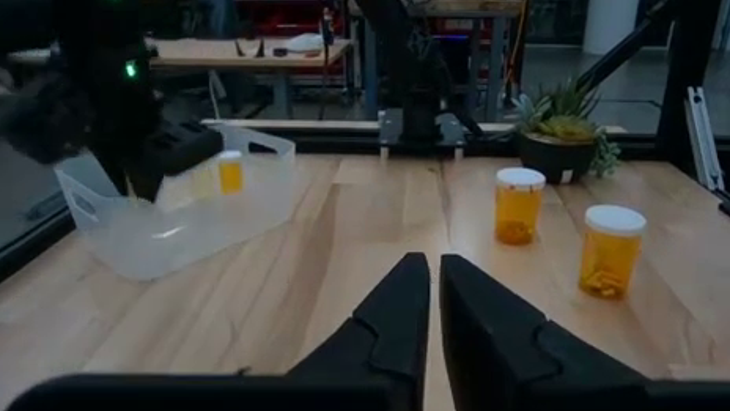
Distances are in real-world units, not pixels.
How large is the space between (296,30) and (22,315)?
4.72 m

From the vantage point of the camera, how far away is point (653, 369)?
335 mm

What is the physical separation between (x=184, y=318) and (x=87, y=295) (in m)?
0.10

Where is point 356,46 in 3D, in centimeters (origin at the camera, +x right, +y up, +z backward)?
(-4.5, 87.1, -277.5)

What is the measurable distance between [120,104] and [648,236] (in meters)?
0.50

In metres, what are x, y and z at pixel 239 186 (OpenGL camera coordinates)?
(-0.136, 0.021, -0.564)

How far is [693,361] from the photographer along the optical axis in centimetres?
34.0

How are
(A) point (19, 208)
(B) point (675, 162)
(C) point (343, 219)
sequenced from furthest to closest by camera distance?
(A) point (19, 208), (B) point (675, 162), (C) point (343, 219)

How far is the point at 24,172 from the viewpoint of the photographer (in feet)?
11.19

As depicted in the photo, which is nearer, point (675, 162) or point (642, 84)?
point (675, 162)

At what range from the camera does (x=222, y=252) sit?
49.6 cm

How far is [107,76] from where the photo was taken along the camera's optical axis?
0.37 meters

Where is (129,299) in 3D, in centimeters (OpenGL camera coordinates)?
(-19.0, -7.6, -42.4)

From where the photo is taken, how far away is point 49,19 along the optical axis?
1.089 feet

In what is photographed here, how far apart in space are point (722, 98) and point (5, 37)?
4814mm

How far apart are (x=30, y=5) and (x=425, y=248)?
35.8cm

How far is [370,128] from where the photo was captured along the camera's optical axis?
0.82m

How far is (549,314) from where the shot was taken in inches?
15.54

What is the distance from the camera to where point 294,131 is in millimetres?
823

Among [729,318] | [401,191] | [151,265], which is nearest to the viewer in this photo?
[729,318]

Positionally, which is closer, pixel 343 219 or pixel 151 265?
pixel 151 265

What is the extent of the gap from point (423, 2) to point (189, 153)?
2201 mm

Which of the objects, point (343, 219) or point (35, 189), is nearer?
point (343, 219)
